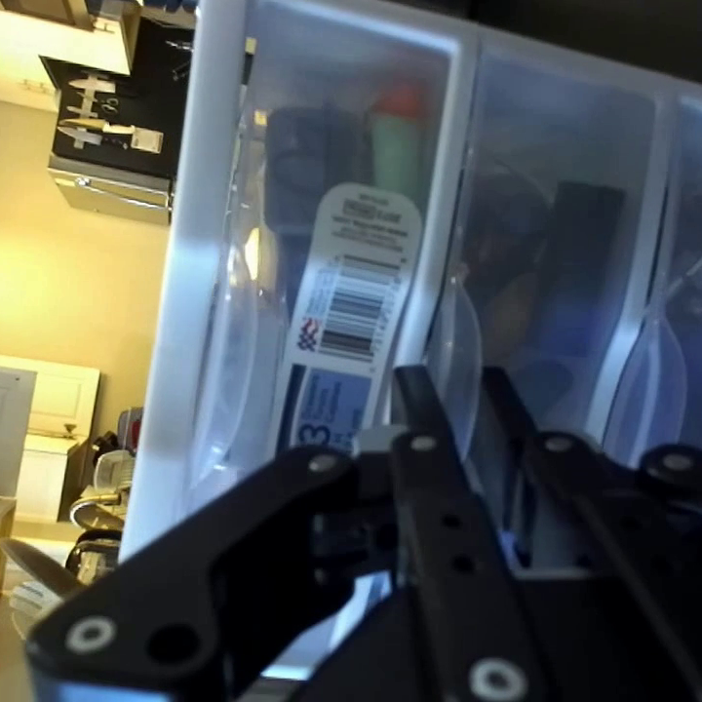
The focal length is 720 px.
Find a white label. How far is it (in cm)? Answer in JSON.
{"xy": [368, 220], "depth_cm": 16.8}
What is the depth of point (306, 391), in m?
0.17
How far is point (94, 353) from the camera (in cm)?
379.5
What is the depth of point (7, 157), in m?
3.73
